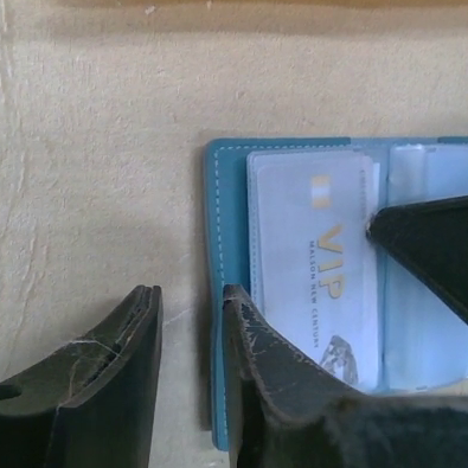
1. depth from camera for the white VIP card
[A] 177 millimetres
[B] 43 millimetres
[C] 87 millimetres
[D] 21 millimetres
A
